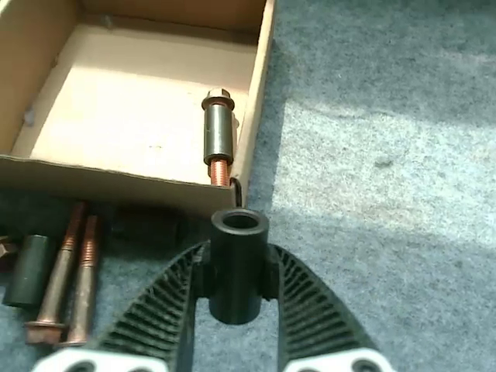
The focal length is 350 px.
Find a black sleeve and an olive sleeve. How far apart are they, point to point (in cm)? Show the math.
Black sleeve: pixel (238, 232), depth ~ 10.0 cm
Olive sleeve: pixel (23, 270), depth ~ 17.0 cm
Gap across the image ~ 11.2 cm
Depth gap = 17.0 - 10.0 = 7.0 cm
Total distance = sqrt(gap across the image**2 + depth gap**2) = sqrt(11.2**2 + 7.0**2) = 13.2 cm
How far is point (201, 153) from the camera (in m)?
0.217
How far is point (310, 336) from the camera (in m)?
0.082
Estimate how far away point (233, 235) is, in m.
0.100
